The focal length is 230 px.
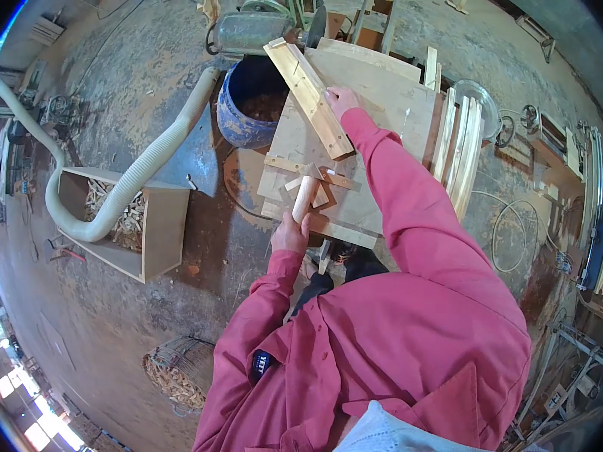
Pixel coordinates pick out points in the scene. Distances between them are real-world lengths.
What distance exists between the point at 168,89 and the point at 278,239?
1.763 meters

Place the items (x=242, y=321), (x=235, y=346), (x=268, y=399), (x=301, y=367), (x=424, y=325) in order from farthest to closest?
(x=242, y=321) → (x=235, y=346) → (x=301, y=367) → (x=268, y=399) → (x=424, y=325)

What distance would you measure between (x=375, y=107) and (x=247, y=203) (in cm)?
111.0

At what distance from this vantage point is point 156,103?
4.806 feet

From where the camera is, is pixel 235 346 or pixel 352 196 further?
pixel 352 196

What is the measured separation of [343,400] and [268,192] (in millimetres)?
537

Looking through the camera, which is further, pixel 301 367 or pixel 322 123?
pixel 322 123

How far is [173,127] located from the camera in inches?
43.81

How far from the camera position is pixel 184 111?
1.166 m

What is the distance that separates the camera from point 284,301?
490mm

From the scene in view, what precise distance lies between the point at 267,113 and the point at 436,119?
0.910m

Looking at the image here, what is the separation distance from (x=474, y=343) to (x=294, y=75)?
0.698 metres

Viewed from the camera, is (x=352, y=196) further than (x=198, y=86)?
No

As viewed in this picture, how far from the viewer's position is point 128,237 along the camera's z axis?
4.483 ft

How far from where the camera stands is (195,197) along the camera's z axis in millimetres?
1521

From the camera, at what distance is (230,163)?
4.793 ft

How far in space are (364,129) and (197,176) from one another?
137.7 cm

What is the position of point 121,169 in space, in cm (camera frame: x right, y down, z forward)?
(-157.1, -49.2, 153.2)

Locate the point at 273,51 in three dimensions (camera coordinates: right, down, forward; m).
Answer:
(-0.085, -0.525, 0.550)

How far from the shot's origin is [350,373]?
21.7cm

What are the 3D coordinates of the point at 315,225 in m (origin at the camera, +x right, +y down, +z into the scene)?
(0.038, 0.000, 0.651)

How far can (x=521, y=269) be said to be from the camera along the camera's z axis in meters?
1.340

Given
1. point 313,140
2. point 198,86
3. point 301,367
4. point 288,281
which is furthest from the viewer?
point 198,86
